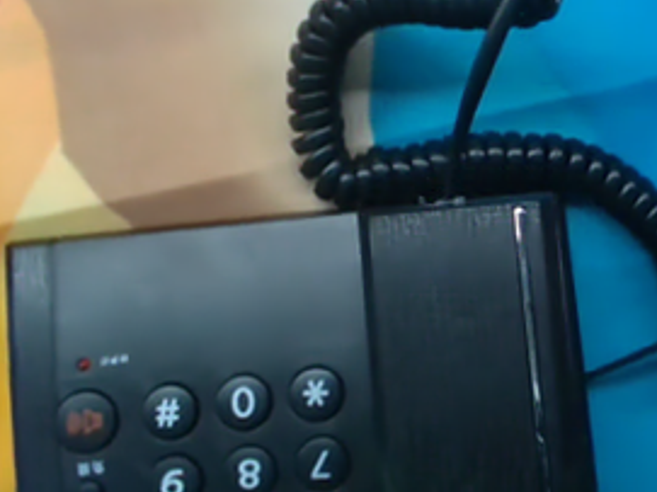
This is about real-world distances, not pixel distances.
Between the point at (15, 192) and the point at (207, 13), the distance is 7.0 cm.
The point at (578, 246) is at a depth of 30.1 cm.
The estimated depth of the point at (207, 13) from the camera is 29.5 cm.
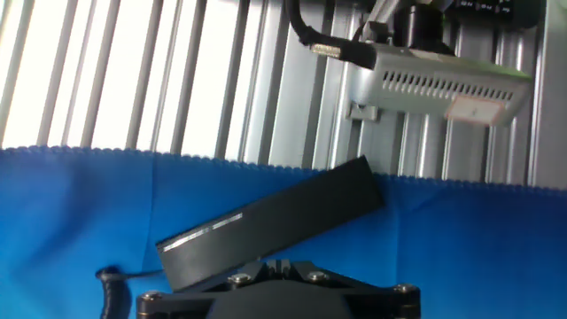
Between the point at (362, 299) and the point at (299, 75), the distance is 27.9 cm.
The point at (229, 247) is at a depth of 32.5 cm.
The estimated depth of the point at (362, 299) from the camera is 11.5 cm.
